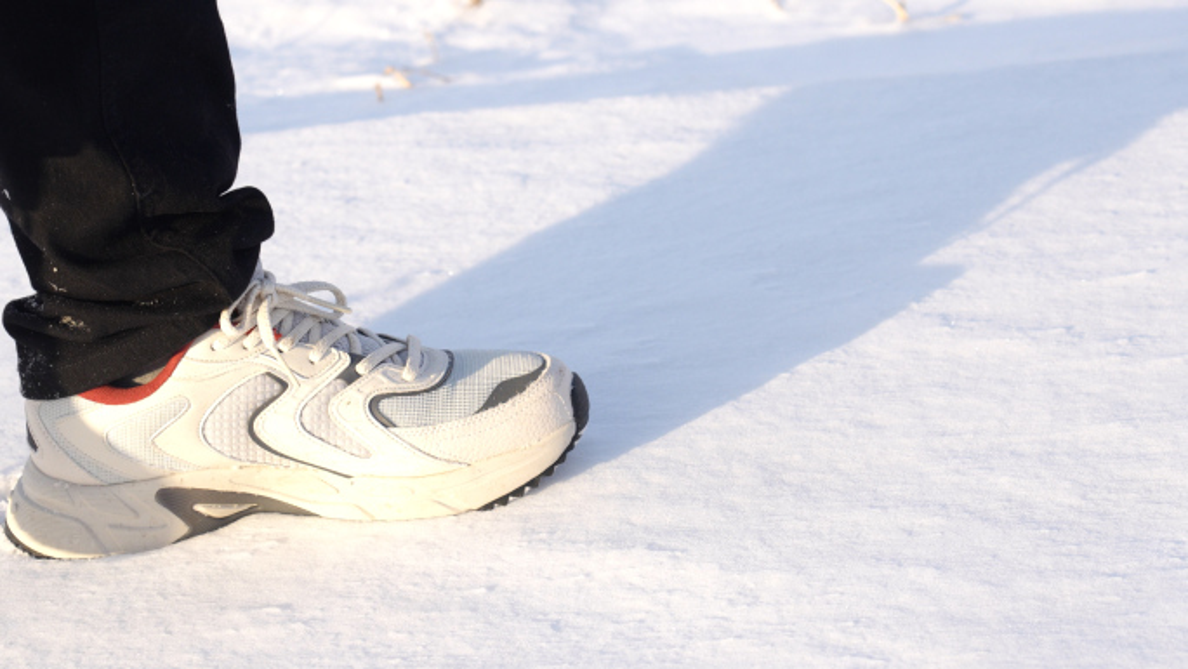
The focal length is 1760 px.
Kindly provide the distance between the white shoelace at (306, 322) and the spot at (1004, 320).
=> 43.3 cm
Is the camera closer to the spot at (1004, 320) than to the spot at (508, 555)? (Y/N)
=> N
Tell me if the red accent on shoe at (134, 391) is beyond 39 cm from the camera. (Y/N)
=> Y
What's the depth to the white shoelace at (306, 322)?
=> 89.7 cm
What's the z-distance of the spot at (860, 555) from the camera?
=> 82.9 cm
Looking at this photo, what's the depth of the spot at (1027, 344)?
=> 103.3 cm
